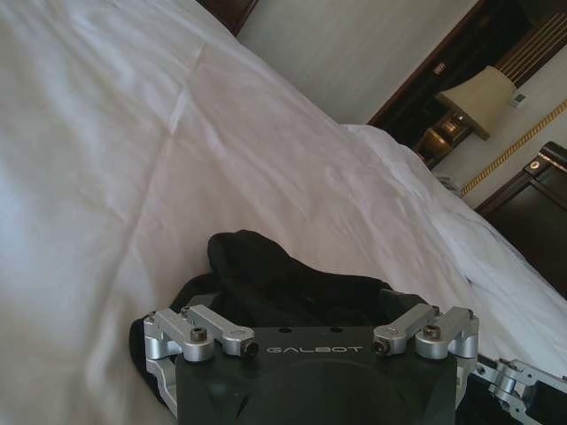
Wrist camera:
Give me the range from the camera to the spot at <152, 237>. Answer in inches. Estimated at 10.0 inches.
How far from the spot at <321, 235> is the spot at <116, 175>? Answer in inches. They're about 10.9 inches apart.
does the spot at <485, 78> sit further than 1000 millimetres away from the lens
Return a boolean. True
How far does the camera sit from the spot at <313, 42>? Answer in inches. I'd say 119.8 inches.
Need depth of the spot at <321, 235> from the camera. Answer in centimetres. Depth: 47.8 centimetres.
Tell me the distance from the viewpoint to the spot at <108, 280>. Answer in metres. Roughly 0.209 metres from the viewpoint.
